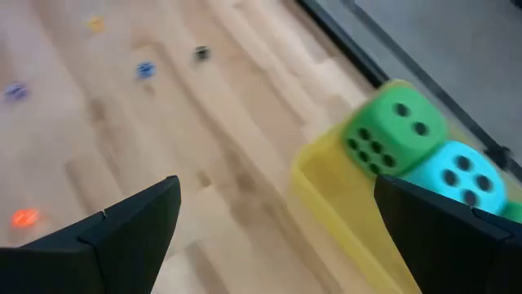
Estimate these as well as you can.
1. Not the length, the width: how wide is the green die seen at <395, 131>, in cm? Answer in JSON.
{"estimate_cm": 10.3}
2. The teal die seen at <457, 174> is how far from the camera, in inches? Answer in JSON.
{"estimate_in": 10.2}
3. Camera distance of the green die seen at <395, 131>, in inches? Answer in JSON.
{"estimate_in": 10.7}
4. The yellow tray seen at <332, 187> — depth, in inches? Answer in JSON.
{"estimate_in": 12.8}
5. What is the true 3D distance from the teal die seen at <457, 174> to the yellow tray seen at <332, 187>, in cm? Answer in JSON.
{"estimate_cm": 12.7}
